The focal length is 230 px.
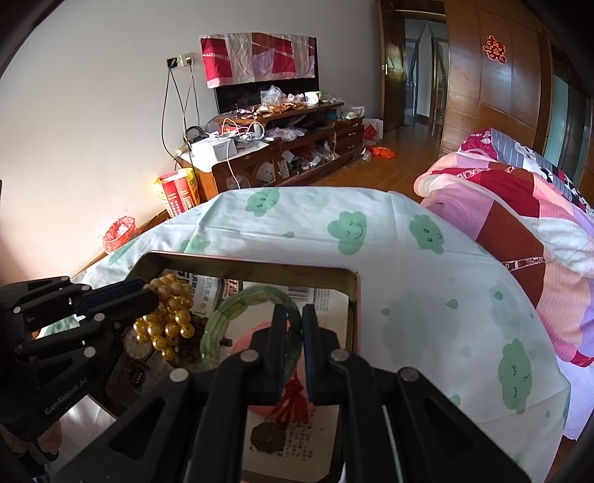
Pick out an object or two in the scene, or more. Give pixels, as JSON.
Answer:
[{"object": "green bangle", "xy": [235, 312]}]

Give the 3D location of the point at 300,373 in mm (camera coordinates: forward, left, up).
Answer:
(131, -7, -77)

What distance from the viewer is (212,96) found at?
1142 millimetres

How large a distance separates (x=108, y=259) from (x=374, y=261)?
1.121 ft

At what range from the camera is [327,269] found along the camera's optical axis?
165 millimetres

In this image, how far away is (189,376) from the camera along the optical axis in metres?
0.066

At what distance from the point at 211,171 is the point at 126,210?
2.251 ft

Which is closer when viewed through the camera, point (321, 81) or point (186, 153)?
point (186, 153)

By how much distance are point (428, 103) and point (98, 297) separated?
5121mm

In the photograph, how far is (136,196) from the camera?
1162 millimetres

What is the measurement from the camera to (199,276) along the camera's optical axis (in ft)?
0.683

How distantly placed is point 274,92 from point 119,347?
1480 mm

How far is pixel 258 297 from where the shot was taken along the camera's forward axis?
5.10 inches

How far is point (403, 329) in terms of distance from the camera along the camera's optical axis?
163 mm

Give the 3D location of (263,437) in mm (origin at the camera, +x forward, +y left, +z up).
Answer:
(114, 17, -122)

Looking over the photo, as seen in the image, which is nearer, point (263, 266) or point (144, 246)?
point (263, 266)

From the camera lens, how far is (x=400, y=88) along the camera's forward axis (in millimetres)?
2446

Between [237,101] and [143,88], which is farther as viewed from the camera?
[237,101]
